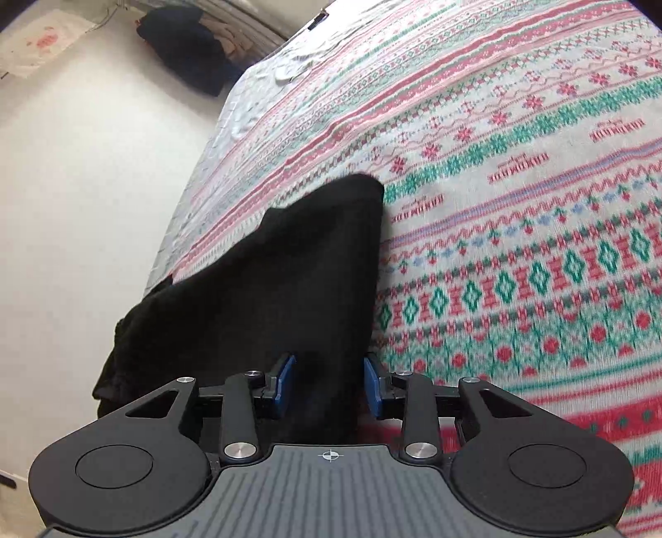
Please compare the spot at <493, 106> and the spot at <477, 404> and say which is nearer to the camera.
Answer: the spot at <477, 404>
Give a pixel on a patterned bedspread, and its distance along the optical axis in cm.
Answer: <517, 207>, 13 cm
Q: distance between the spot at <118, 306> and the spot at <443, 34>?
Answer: 168 cm
